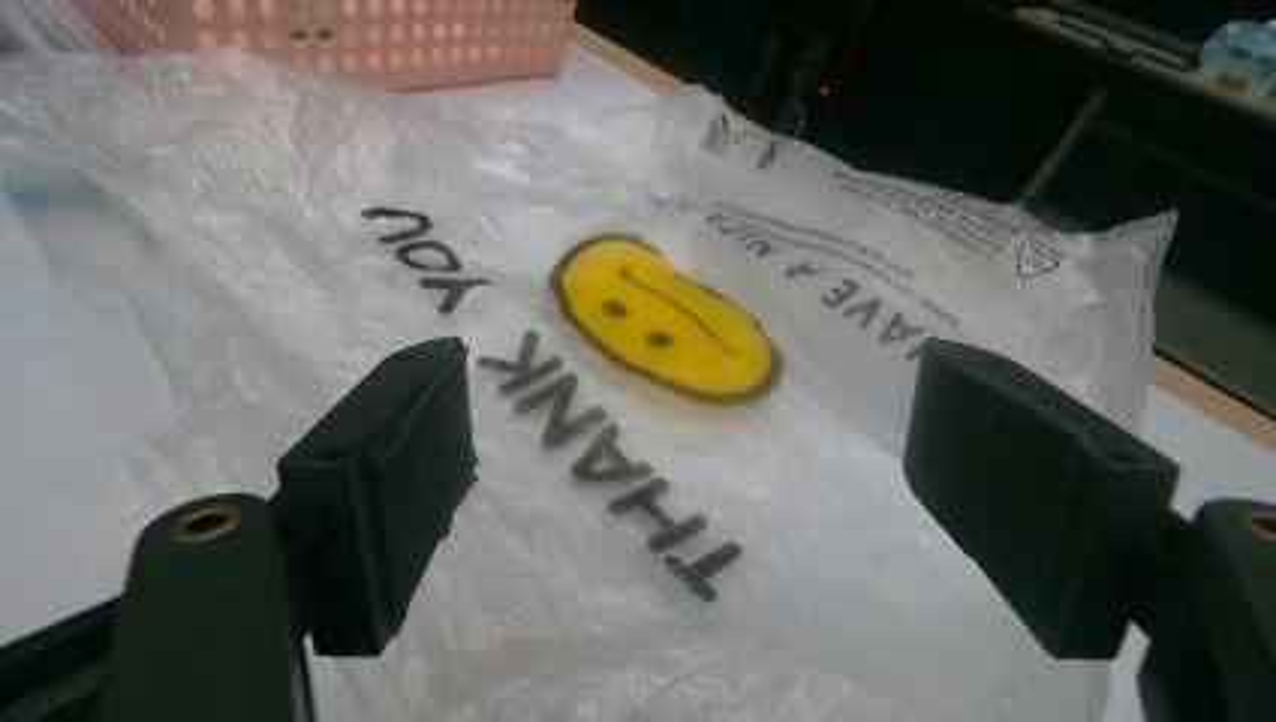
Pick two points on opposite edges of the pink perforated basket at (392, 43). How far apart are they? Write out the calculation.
True span: about 27.2 cm
Opposite edges: (115, 45), (564, 45)
Span in pixels = 564 - 115 = 449 px
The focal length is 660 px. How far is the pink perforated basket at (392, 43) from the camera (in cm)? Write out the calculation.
Depth = focal length * true span / span in pixels = 660 * 27.2 / 449 = 40.0 cm
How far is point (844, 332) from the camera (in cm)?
31.2
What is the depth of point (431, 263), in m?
0.293
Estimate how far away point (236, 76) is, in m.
0.338
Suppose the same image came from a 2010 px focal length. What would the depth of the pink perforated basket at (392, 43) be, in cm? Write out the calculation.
Depth = focal length * true span / span in pixels = 2010 * 27.2 / 449 = 121.8 cm
